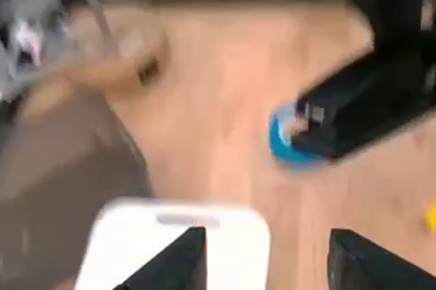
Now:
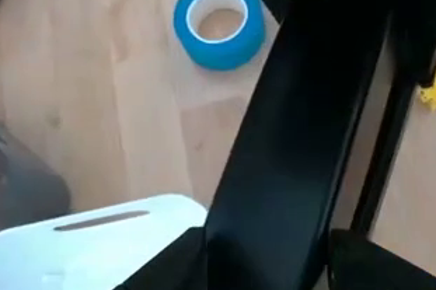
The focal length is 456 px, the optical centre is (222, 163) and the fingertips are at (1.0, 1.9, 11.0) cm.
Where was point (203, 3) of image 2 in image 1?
[288, 123]
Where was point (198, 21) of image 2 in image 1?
[282, 131]
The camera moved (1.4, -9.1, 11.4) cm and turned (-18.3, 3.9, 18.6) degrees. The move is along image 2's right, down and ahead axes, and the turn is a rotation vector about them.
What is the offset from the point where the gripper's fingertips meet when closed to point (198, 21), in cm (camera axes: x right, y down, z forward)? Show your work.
In image 1: (282, 131)
Lens distortion: small
Without the rotation = (282, 131) rotated by (18.3, -3.9, -18.6) degrees = (215, -35)
Disparity in y = -35 − 21 = -56 px
Pixels from centre = -35 − 163 = -198 px
Depth = (focal length × move down − pixels from centre × move ahead) / disparity = (456 × (-9.1) − (-198) × 11.4) / (-56) = (-4149.6 − (-2257.2)) / (-56) = -1892.4 / (-56) = 33.8 cm
Right of the camera = (x − centre x) × depth / focal length = (198 − 222) × 33.8 / 456 = -1.8 cm
Down from the camera = (y − centre y) × depth / focal length = (21 − 163) × 33.8 / 456 = -10.5 cm
From the fingertips = (right, down, depth) − fingertips = (-1.8, -10.5, 33.8) − (1.0, 1.9, 11.0) = (-2.8, -12.4, 22.8) cm
Between the fingers? no
